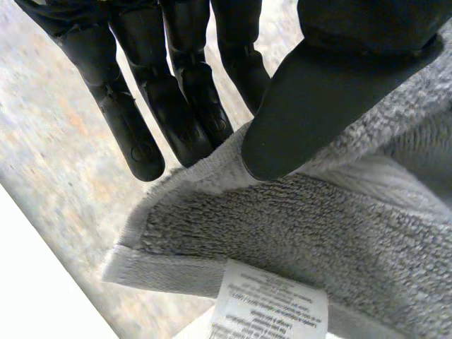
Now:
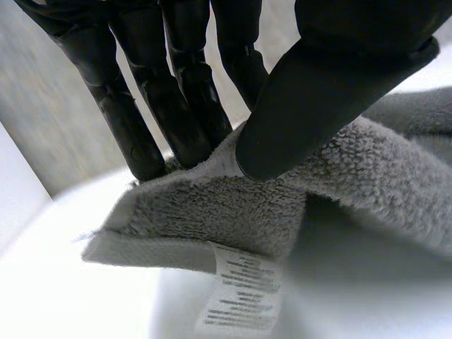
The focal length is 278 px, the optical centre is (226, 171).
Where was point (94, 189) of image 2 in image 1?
out of view
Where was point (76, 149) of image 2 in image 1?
[156, 313]
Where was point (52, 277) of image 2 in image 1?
out of view
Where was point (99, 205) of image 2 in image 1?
out of view
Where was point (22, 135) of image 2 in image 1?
[112, 314]
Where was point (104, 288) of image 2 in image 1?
out of view
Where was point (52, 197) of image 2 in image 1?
out of view
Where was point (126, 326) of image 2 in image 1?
out of view
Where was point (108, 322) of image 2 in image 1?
out of view
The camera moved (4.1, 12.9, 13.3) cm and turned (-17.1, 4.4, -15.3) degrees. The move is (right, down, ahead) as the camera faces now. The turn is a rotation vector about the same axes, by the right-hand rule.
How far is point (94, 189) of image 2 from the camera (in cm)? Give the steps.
Same point in image 1: out of view, so can't triangulate
Depth ≈ 57.3 cm
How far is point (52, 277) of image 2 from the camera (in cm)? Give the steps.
Same point in image 1: out of view, so can't triangulate
Depth ≈ 30.8 cm
